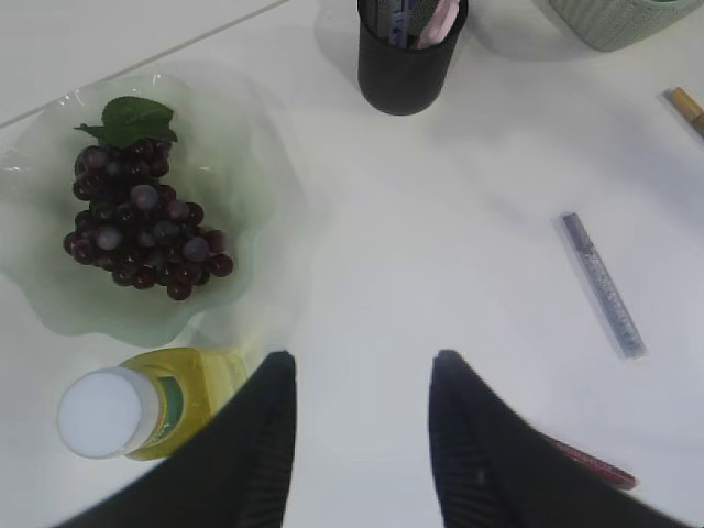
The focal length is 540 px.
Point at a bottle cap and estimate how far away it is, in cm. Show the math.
Position in the image: (108, 409)
Edges: (101, 369), (115, 455)
Apparent size = √((115 - 101)² + (455 - 369)²) = 87 px
Real size ≈ 3.8 cm
Depth = focal length · real size / apparent size = 540 · 3.8 / 87 = 23.6 cm
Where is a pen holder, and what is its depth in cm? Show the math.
Position in the image: (402, 79)
Edges: (359, 57), (450, 57)
Apparent size = 450 - 359 = 91 px
Real size ≈ 7.6 cm
Depth = focal length · real size / apparent size = 540 · 7.6 / 91 = 45.1 cm
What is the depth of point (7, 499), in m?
0.427
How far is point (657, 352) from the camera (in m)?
0.453
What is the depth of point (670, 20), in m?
0.474
